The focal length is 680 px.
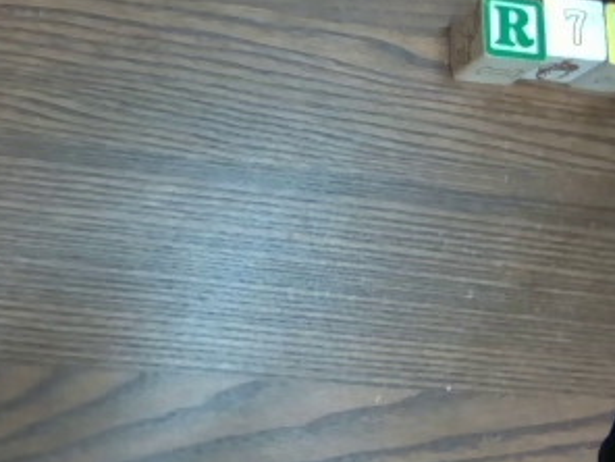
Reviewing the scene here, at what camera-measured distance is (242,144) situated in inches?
11.53

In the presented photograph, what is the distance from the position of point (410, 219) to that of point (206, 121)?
10.1 cm

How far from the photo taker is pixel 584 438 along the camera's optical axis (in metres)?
0.316

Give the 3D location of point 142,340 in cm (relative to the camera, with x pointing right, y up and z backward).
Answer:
(-6.7, -4.4, -27.0)

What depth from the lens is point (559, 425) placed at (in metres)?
0.314

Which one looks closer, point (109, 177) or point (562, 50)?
point (109, 177)

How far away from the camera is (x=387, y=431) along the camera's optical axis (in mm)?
292

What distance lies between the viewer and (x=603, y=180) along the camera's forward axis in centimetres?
33.9

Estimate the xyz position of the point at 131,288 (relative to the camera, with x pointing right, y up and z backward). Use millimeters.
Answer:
(-72, -23, -272)

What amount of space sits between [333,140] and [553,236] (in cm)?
11.4

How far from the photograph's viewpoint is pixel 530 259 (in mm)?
322

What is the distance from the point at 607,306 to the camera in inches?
12.95

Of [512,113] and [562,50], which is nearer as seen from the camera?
[562,50]

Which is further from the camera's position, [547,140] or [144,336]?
[547,140]

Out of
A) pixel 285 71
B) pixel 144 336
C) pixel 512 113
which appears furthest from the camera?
pixel 512 113

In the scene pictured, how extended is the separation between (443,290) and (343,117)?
0.089 metres

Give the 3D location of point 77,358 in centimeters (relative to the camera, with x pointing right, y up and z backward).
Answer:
(-9.2, -5.1, -26.2)

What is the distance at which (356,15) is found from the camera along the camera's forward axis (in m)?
0.317

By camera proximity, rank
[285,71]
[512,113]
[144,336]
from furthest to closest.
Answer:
[512,113] → [285,71] → [144,336]

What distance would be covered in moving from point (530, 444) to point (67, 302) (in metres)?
0.209

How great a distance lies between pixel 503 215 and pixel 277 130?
0.369 ft

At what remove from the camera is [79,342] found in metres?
0.263

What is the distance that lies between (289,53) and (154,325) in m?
0.135
